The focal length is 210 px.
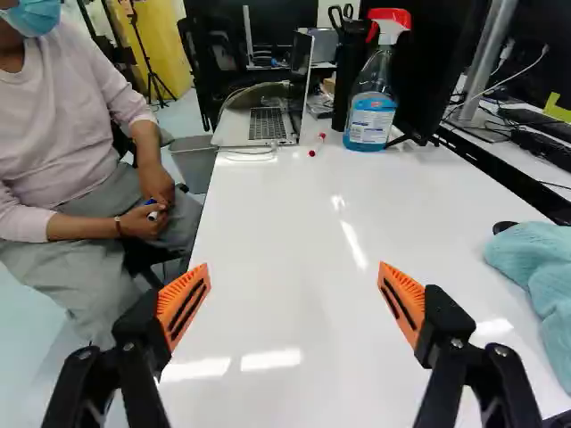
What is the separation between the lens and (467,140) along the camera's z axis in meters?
0.591

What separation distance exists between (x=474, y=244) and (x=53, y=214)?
821mm

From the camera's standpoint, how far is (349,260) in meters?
0.290

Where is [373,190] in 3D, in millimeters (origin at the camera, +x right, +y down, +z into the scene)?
(156, -63, 418)

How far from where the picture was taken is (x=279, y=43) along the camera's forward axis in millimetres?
1525

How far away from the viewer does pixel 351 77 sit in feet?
1.776

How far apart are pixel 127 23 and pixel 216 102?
278.5 cm

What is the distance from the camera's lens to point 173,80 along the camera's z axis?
335.7 centimetres

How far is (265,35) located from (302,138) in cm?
139.8

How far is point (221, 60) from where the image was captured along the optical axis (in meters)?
1.124

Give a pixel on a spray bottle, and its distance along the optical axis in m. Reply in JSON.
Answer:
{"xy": [371, 107], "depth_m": 0.475}

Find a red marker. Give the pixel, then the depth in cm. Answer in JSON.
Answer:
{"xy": [317, 144], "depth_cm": 54.8}

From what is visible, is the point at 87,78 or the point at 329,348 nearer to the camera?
the point at 329,348

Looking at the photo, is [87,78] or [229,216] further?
[87,78]

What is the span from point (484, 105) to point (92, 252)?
1392 millimetres

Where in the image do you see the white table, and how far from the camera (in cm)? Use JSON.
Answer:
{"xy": [294, 205], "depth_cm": 37.6}

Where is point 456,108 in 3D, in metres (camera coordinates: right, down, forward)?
(0.524, -0.368, 0.678)

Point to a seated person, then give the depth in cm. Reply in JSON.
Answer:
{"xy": [70, 152], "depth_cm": 49.6}

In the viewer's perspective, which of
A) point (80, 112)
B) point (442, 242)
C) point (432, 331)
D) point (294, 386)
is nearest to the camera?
point (432, 331)

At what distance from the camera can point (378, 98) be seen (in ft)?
1.525

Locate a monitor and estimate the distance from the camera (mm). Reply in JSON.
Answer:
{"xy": [428, 71], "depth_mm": 432}

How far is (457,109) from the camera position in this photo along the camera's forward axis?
680 millimetres

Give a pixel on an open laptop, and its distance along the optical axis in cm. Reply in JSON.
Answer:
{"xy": [268, 125], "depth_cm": 61.1}
